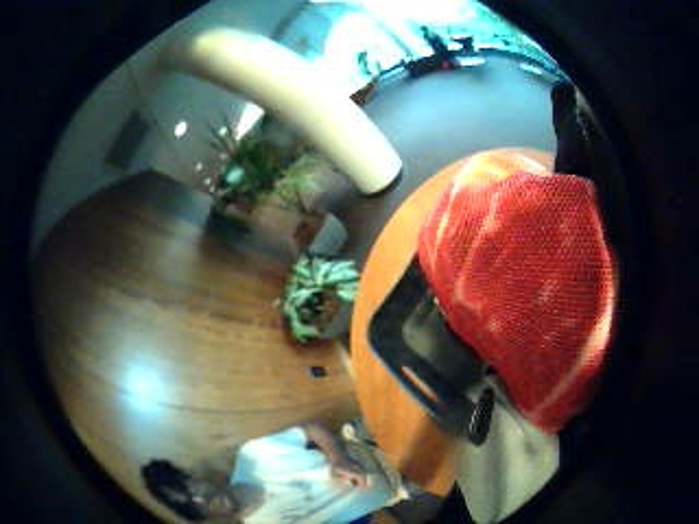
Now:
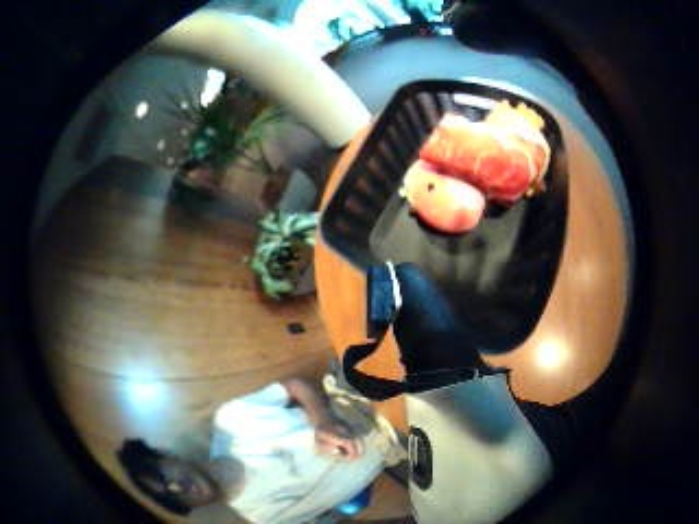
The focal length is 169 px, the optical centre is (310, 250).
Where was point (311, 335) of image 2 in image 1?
[332, 379]
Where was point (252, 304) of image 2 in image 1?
[279, 344]
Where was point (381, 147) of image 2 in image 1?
moved
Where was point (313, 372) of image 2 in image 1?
[331, 416]
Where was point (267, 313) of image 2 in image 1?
[293, 354]
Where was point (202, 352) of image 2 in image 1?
[229, 387]
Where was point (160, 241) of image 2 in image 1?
[194, 269]
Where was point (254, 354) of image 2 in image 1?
[278, 394]
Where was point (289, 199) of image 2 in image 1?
[321, 242]
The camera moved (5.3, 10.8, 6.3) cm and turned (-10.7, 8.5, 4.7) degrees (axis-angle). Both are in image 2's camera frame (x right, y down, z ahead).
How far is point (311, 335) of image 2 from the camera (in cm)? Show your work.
In image 1: (332, 379)
Lens distortion: too large to triangulate
Depth by eye ≈ 109.5 cm
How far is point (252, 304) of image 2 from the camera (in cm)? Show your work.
In image 1: (279, 344)
Lens distortion: too large to triangulate
Depth by eye ≈ 106.9 cm
